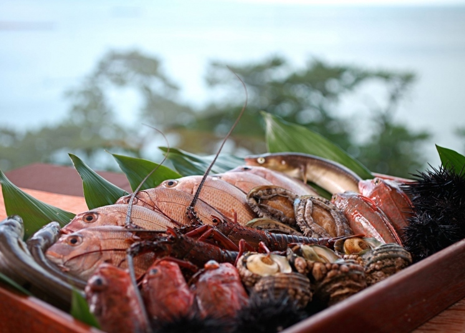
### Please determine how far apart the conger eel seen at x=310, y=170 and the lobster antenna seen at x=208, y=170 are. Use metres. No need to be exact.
Best guess: 0.4 metres.

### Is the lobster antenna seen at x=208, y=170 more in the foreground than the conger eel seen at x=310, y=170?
Yes

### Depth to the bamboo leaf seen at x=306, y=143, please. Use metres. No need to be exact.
I'd estimate 1.8 metres.

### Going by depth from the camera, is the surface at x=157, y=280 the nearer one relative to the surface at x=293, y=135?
Yes

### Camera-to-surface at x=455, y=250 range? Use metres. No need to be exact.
The depth is 1.1 metres.

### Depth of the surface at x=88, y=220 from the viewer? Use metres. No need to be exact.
Estimated at 1.2 metres.

